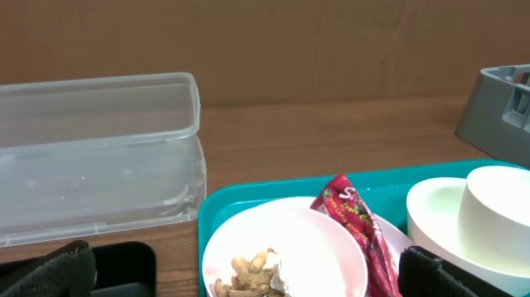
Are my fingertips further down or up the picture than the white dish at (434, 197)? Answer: In the picture, the fingertips appear further down.
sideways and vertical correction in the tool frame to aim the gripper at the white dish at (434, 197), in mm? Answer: To center the white dish at (434, 197) on the tool axis, the gripper moves 187 mm to the right and 115 mm down.
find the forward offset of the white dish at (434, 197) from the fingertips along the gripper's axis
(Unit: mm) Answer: The white dish at (434, 197): 194 mm.
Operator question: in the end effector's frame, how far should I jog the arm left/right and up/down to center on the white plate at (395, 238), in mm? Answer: Shift 136 mm to the right and 135 mm down.
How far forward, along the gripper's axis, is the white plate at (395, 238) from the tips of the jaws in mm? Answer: 156 mm from the fingertips.
